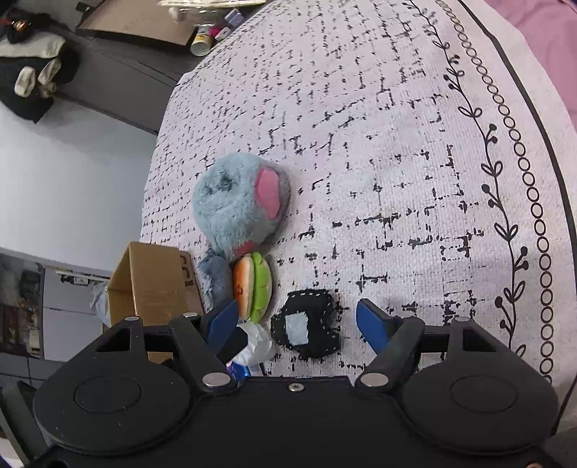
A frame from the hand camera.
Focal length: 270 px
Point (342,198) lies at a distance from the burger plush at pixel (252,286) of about 10.0 cm.
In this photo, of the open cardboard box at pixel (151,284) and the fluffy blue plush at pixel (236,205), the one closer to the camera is the fluffy blue plush.
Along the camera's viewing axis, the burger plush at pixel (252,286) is 21.7 cm out.
